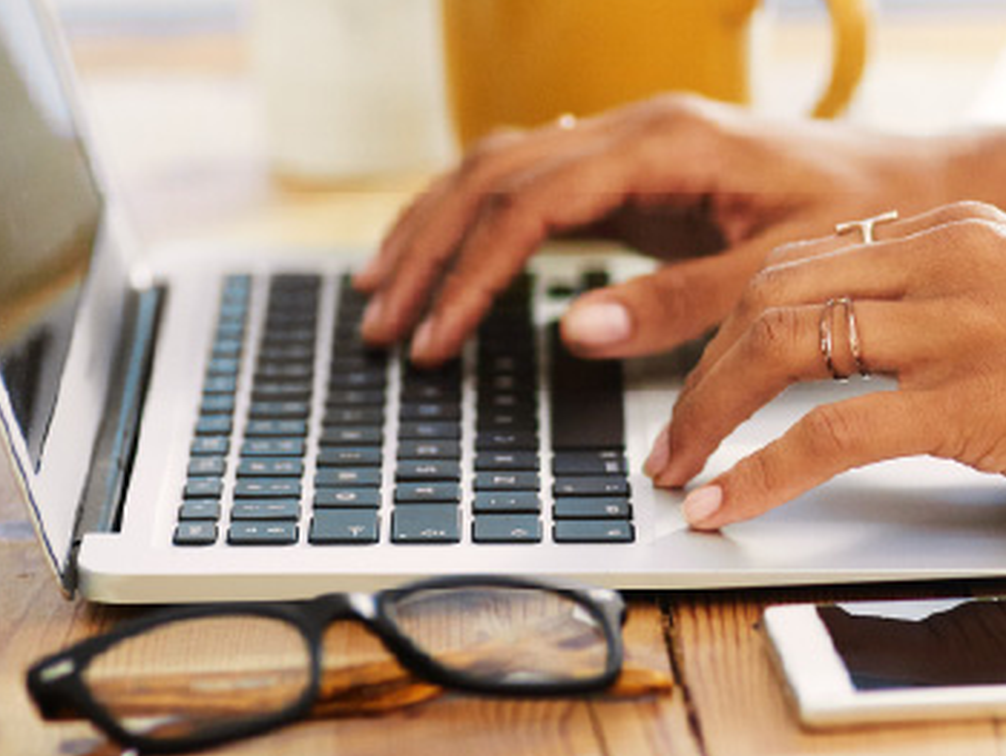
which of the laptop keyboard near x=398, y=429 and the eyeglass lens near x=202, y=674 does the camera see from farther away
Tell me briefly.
The laptop keyboard, I'd say.
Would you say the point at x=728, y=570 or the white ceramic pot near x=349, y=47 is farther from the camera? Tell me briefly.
Farther: the white ceramic pot near x=349, y=47
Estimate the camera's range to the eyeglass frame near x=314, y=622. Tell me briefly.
About 0.63 m.
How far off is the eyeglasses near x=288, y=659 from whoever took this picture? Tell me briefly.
Looks like 0.63 m.
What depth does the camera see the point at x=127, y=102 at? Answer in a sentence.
It's roughly 1.13 m from the lens.
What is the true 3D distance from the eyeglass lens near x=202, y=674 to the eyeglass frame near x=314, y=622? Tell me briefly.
~0.03 m
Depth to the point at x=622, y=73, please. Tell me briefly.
Depth: 0.92 m.
